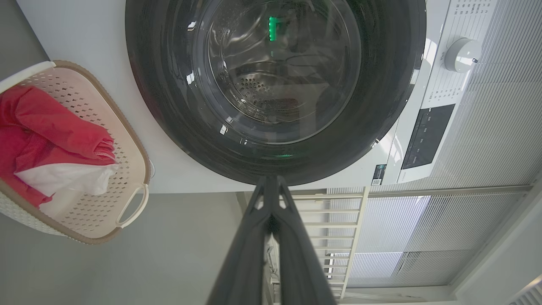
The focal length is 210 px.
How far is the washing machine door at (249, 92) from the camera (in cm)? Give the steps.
Actual size ≈ 46.0 cm
Edges: (140, 92), (410, 92)
Size in the image = 410 − 140 = 270 px
Depth = focal length × actual size ÷ size in the image = 210 × 46.0 ÷ 270 = 35.8 cm
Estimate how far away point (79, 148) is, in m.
0.292
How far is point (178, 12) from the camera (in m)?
0.309
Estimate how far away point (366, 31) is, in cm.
31.0
